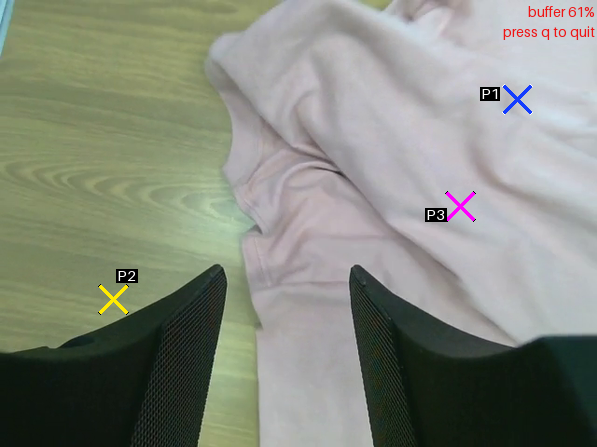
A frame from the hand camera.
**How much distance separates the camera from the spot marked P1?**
304 millimetres

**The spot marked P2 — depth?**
288 millimetres

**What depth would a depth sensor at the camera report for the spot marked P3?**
299 millimetres

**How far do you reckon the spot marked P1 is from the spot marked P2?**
371 millimetres

